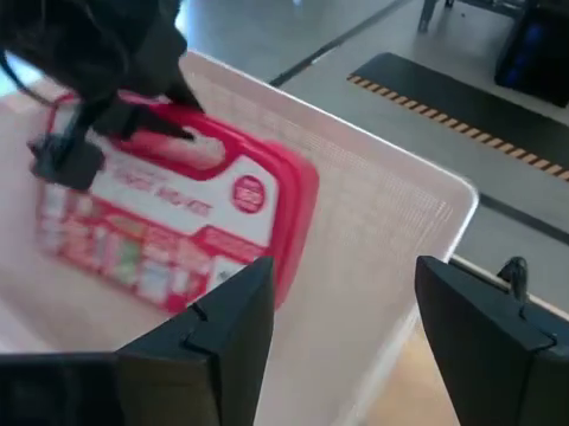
1. How much distance lies between pixel [517, 97] and pixel [346, 32], point to point? Use cm.
122 cm
2. For this image, determine the depth of pixel [346, 32]. Use cm.
269 cm
3. Tell me the distance from the viewpoint to pixel [545, 113]. Use cm.
215 cm
4. What's the depth to pixel [496, 83]? Use cm.
234 cm
5. what's the real distance pixel [337, 96] to pixel [61, 366]
Use cm.
228 cm
6. If I'm looking through this camera, how far away is pixel [61, 366]? Use cm.
4 cm
7. Distance of pixel [470, 39] from camera < 100 cm?
no
